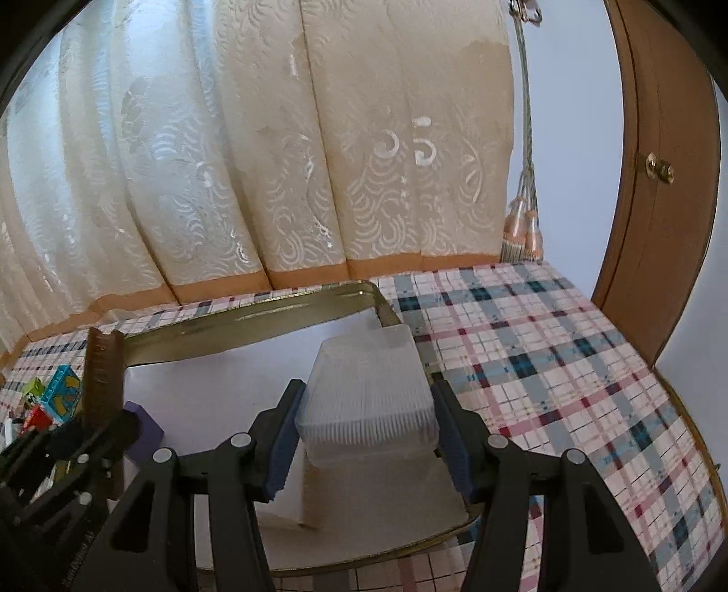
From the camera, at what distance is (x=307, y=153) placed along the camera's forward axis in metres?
0.23

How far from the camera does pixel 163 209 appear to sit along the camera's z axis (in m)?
0.24

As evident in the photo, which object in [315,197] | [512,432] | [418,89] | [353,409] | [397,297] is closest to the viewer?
[353,409]

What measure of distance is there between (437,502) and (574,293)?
301 millimetres

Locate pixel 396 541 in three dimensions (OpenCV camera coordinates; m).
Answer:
(0.016, 0.124, 0.114)

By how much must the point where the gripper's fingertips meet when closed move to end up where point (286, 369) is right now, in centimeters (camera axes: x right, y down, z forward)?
(-6.7, 0.9, 9.0)

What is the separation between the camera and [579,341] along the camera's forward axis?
220 millimetres

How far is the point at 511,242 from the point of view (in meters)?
0.34

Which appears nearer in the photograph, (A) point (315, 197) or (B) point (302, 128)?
(B) point (302, 128)

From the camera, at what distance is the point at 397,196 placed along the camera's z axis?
26.9cm

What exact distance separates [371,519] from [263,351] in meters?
0.17

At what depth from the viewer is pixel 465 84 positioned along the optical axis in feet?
0.62

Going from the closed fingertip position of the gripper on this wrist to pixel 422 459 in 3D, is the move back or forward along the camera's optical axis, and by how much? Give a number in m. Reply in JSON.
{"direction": "forward", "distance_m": 0.026}

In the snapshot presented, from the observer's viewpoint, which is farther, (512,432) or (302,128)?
(302,128)

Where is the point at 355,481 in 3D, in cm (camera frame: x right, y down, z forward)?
(-0.7, 10.0, 14.6)

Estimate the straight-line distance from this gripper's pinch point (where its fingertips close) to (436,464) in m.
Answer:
0.07

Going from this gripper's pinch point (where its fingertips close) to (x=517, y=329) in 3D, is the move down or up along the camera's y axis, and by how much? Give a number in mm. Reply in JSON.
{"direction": "up", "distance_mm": 22}

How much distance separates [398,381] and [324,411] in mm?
32

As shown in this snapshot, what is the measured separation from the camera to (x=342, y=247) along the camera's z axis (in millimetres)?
307

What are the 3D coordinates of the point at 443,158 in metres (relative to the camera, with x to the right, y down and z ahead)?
(0.077, -0.158, 0.245)

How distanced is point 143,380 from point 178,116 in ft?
0.86

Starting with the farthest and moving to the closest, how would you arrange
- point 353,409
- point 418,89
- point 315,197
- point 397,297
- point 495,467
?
point 397,297, point 315,197, point 418,89, point 353,409, point 495,467

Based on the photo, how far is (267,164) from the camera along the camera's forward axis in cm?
23.8

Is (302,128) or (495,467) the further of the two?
(302,128)

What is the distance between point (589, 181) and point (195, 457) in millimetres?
572

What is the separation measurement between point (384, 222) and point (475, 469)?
0.27 metres

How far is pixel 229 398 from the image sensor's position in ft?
0.65
